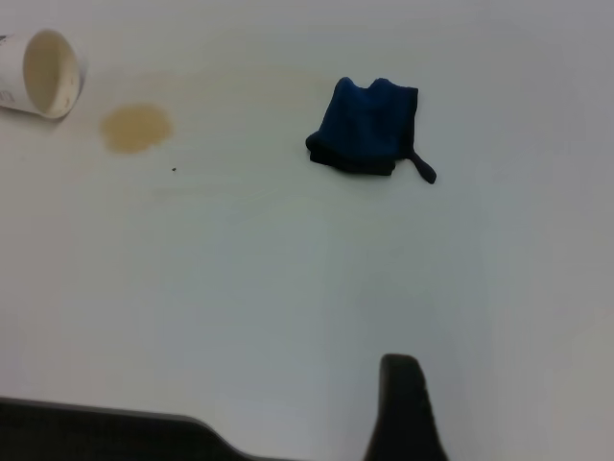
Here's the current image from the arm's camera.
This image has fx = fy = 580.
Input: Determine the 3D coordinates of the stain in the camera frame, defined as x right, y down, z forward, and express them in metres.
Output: -0.175, -0.117, 0.627
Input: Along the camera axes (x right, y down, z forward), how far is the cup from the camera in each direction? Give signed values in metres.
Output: -0.271, -0.170, 0.618
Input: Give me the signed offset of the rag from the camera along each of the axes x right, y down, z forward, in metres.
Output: 0.068, -0.112, 0.608
